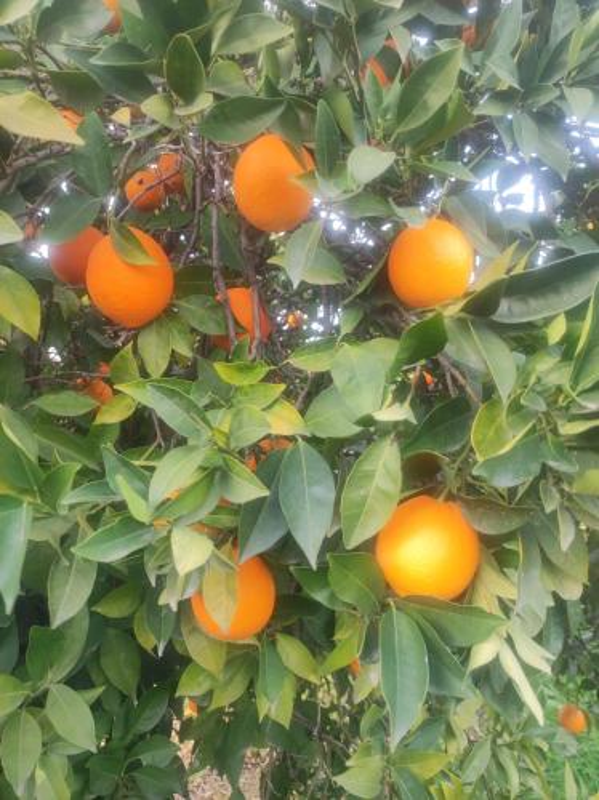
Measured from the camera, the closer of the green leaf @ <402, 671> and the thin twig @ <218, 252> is the green leaf.
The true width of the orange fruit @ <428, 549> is 3.0 in.
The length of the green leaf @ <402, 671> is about 3.7 in.
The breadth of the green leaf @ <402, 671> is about 1.3 in.
